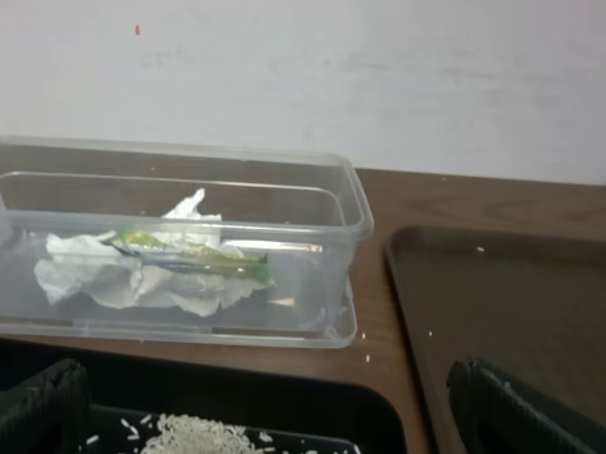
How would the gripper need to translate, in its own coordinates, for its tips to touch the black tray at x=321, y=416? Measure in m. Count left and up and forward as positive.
[-0.032, -0.137, 0.105]
